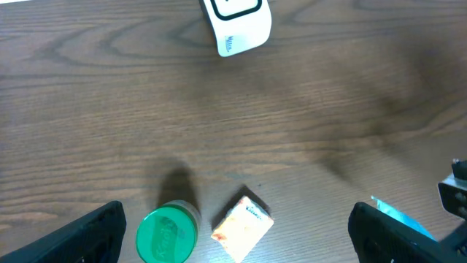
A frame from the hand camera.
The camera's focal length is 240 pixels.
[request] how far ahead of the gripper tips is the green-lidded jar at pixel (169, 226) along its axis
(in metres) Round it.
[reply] approx. 0.12 metres
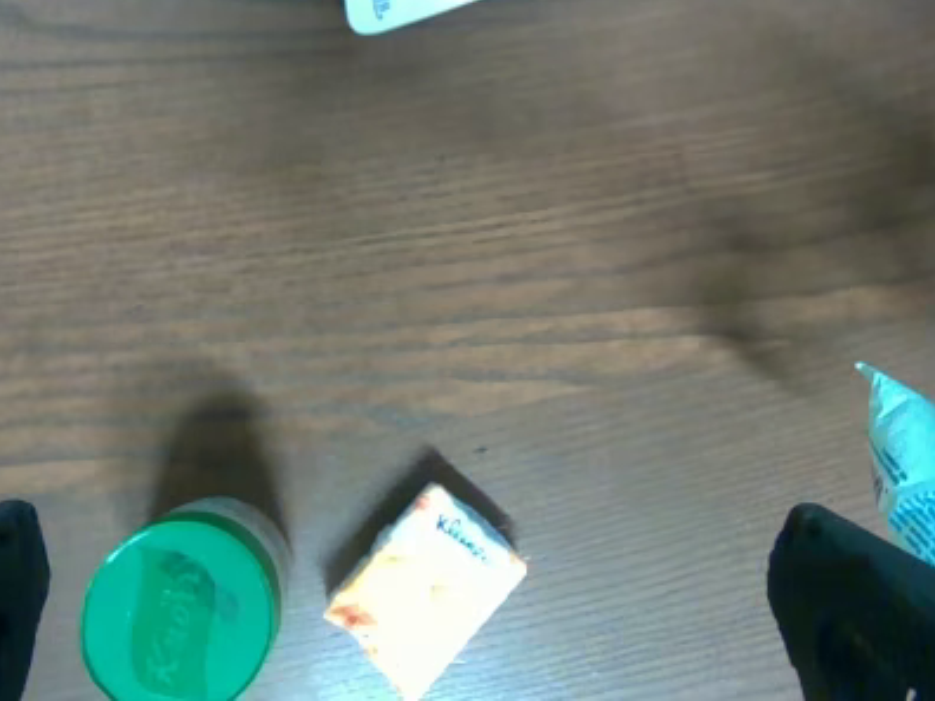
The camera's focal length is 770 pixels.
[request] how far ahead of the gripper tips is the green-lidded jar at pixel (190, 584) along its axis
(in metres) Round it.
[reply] approx. 0.12 metres
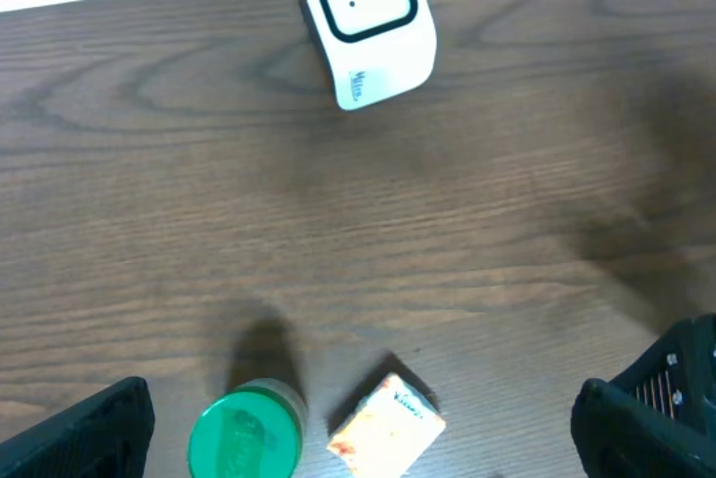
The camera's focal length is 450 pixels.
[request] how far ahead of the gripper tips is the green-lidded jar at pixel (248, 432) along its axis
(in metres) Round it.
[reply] approx. 0.11 metres
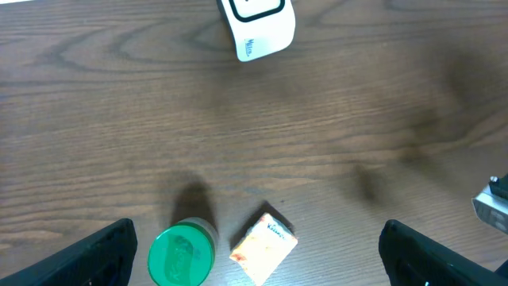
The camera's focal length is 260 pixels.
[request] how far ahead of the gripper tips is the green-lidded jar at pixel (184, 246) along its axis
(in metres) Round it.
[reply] approx. 0.12 metres
